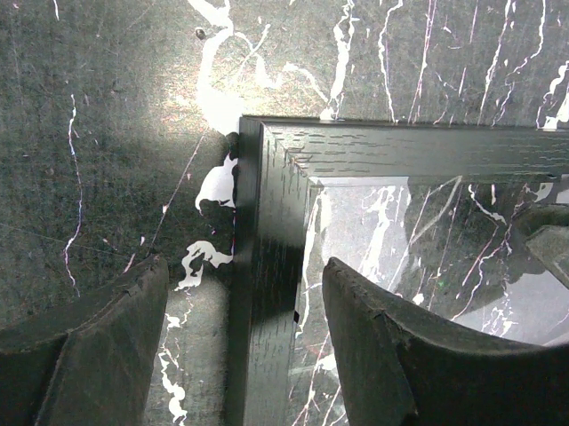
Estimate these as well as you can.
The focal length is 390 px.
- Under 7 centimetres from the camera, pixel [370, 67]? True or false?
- False
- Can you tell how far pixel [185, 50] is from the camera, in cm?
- 12.8 centimetres
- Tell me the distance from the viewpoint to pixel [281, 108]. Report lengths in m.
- 0.147 metres
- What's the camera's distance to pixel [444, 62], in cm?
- 16.9 centimetres
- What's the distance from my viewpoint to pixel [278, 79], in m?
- 0.144 metres
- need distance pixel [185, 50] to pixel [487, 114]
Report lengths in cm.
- 14.1 centimetres
